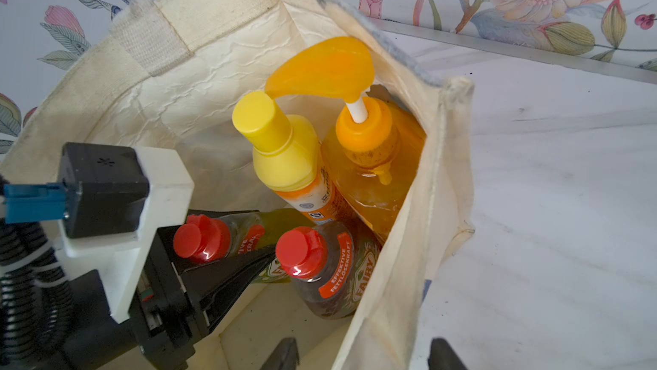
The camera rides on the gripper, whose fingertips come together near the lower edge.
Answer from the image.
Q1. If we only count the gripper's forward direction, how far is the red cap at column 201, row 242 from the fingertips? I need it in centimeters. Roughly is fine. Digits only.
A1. 10

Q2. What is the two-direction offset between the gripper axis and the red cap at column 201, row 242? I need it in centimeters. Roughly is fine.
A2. left by 11, down by 3

